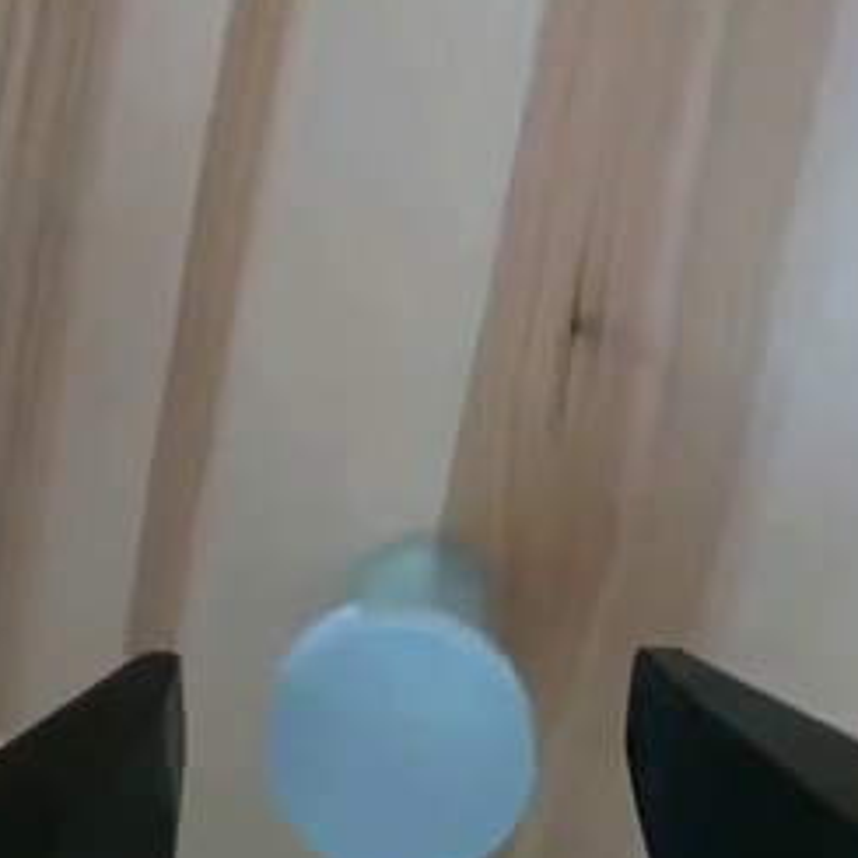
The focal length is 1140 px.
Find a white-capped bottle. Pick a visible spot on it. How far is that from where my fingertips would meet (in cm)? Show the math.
Where the fingertips would meet: at (416, 698), depth ≈ 10.9 cm
White-capped bottle: at (400, 744), depth ≈ 10.7 cm
Ahead = object depth - fingertip depth = 10.7 - 10.9 = -0.2 cm
Right of the fingertips ≈ -0.2 cm
Down from the fingertips ≈ 0.4 cm
Distance = √(ahead² + right² + down²) = √((-0.2)² + (-0.2)² + 0.4²) = 0.5 cm
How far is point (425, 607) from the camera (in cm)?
11.2
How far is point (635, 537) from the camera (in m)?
0.160
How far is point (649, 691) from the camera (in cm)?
10.0
